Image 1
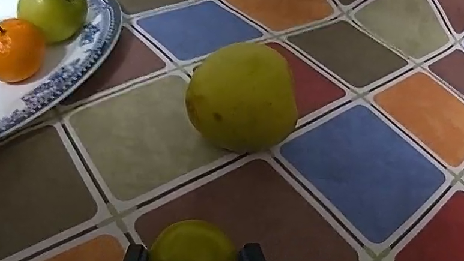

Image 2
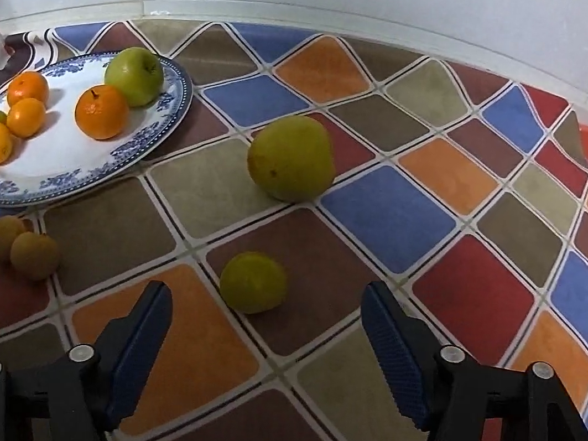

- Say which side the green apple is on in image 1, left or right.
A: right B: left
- B
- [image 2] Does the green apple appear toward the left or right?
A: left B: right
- A
